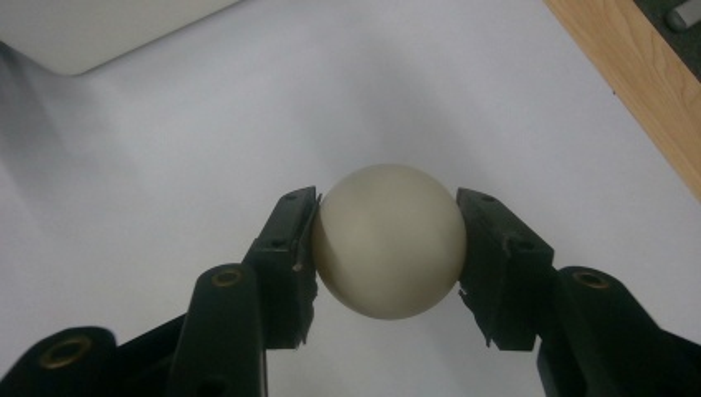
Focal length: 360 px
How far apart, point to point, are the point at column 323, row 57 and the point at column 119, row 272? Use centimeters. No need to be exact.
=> 21
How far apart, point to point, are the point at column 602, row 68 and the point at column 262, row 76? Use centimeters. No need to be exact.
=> 30
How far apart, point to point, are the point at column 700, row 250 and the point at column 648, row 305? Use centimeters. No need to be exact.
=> 6
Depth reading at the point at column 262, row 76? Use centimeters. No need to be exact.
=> 27
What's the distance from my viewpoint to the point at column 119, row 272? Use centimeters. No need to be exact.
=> 24
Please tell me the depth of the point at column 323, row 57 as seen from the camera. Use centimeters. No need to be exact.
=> 28
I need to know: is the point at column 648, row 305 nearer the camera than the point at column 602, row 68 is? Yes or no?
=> Yes
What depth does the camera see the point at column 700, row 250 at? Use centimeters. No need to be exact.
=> 28
